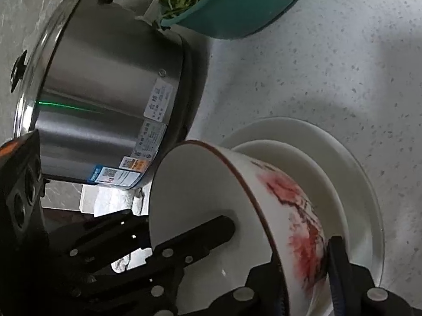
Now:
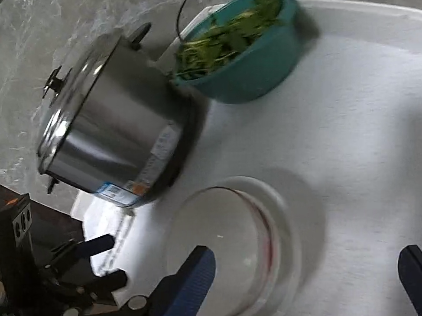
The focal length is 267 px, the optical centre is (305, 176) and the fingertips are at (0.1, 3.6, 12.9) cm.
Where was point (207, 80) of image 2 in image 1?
[196, 10]
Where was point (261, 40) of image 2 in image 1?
out of view
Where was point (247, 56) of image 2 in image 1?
out of view
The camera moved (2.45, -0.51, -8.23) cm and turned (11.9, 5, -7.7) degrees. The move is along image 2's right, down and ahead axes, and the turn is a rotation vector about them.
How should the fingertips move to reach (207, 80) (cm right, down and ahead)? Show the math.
Same point in image 1: (196, 10)
Lens distortion: too large to triangulate
Estimated depth ≈ 29.6 cm
Right of the camera ≈ -12.0 cm
Down from the camera ≈ -11.7 cm
Offset = (right, down, depth) - fingertips = (-12.0, -11.7, 29.6) - (0.1, 3.6, 12.9) = (-12.1, -15.3, 16.7) cm
If I closed now, would that point be between the fingertips? no
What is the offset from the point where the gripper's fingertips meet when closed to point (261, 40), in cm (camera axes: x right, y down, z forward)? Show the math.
Same point in image 1: out of view, so can't triangulate
Estimated depth ≈ 27.5 cm
Right of the camera ≈ -5.1 cm
Down from the camera ≈ -15.6 cm
Offset = (right, down, depth) - fingertips = (-5.1, -15.6, 27.5) - (0.1, 3.6, 12.9) = (-5.2, -19.2, 14.6) cm
If I closed now, would that point be between the fingertips? no
